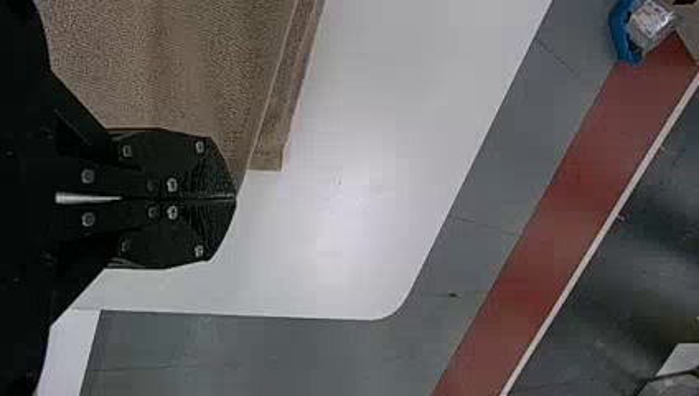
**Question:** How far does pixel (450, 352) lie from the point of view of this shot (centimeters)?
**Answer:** about 212 cm

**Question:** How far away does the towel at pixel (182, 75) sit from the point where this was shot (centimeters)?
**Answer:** about 26 cm

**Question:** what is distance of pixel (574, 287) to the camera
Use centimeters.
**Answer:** about 259 cm

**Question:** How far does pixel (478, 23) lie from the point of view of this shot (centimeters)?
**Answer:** about 35 cm

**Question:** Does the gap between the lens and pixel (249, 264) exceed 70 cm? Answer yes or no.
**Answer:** no

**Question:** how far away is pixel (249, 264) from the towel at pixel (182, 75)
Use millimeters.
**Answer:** about 175 mm

